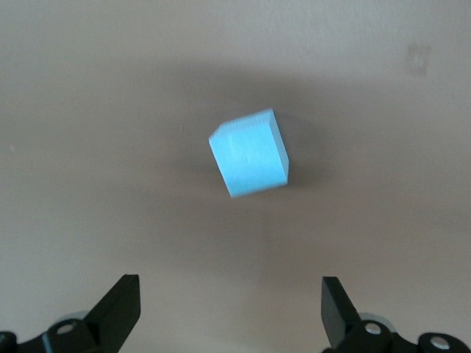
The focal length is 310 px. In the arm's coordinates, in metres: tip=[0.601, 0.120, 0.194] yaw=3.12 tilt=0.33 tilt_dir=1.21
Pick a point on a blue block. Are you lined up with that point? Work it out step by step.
Blue block: at (249, 163)
Where the gripper would land: (257, 173)
Gap right in the image ≈ -0.007 m
Gap up in the image ≈ 0.011 m
Image right, in the arm's axes = (cos(yaw), sin(yaw)) = (cos(3.12), sin(3.12)) = (-1.000, 0.022)
Image up, in the arm's axes = (-sin(yaw), cos(yaw)) = (-0.022, -1.000)
Move = gap right × image right + gap up × image up = -0.007 × (-1.000, 0.022) + 0.011 × (-0.022, -1.000) = (0.007, -0.011) m
New position = tip + move = (0.601, 0.120) + (0.007, -0.011) = (0.608, 0.109) m
Length of the move = √(0.007² + (-0.011)²) = 0.013 m
Lined up (within 0.02 m)? 0.013 < 0.02, so yes
